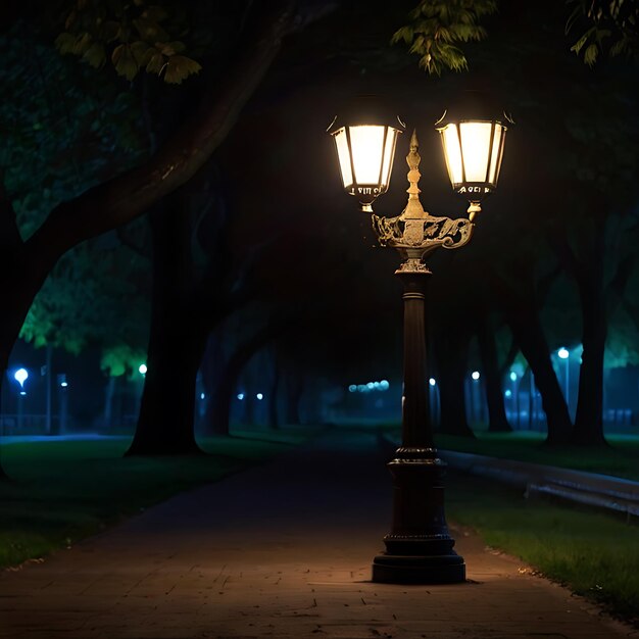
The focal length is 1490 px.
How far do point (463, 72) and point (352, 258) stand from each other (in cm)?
2177

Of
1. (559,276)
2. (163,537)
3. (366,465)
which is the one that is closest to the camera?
(163,537)

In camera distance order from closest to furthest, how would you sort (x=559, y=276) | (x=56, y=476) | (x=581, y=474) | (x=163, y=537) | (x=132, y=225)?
(x=163, y=537) → (x=581, y=474) → (x=56, y=476) → (x=132, y=225) → (x=559, y=276)

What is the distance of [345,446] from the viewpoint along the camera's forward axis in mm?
55656

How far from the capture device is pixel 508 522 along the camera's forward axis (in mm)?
19266

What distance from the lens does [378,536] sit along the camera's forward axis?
696 inches

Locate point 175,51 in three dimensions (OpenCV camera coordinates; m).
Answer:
(-1.42, -2.64, 14.72)

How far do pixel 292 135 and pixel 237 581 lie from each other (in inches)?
998

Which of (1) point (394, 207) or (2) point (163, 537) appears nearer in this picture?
(2) point (163, 537)

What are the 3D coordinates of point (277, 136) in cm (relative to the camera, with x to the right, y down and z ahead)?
(-108, -467, 3803)

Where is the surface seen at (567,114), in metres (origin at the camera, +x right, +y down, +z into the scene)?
(4.08, -3.37, 24.59)

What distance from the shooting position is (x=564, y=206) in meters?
42.3

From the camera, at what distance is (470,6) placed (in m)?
14.7

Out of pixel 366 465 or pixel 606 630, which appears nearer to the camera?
pixel 606 630

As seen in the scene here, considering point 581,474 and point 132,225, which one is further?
point 132,225

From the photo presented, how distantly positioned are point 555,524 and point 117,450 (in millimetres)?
29594

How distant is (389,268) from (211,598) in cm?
3902

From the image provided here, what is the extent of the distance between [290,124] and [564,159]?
11686mm

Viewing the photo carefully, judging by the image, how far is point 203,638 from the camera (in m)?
9.47

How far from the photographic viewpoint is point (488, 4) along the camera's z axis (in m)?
14.8

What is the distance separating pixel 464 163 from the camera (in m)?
13.2

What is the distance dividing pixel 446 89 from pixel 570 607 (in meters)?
16.5

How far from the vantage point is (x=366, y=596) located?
456 inches
